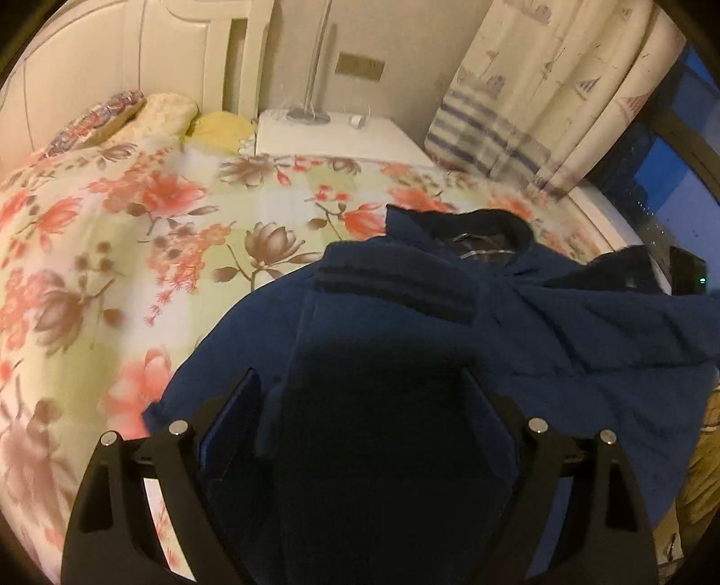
<question>quick q: the spot at pixel (295, 241) farther from cam than the spot at pixel (214, 83)? Return JSON.</question>
<answer>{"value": false}</answer>
<question>Could you check which is nearer to the camera, the spot at pixel (491, 99) or the spot at pixel (369, 63)? Return JSON.</question>
<answer>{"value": "spot at pixel (491, 99)"}</answer>
<question>Tell me the distance from the viewpoint to the spot at pixel (391, 358). I need it in meters. Return JSON.</question>
<answer>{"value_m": 0.129}</answer>
<question>Of the spot at pixel (401, 224) and the spot at pixel (213, 358), is the latter farther from the camera? Return JSON.</question>
<answer>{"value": false}</answer>
